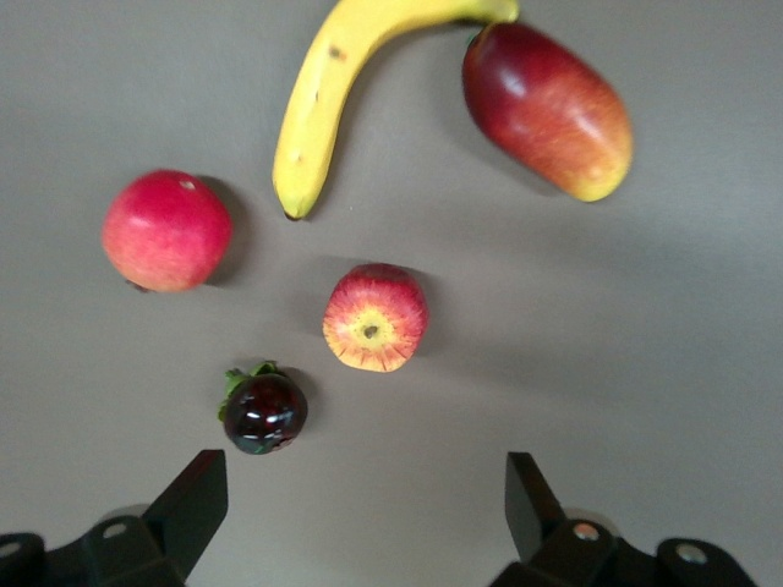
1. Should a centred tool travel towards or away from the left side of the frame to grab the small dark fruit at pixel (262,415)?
Towards
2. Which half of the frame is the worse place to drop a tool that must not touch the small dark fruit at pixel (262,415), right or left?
Left
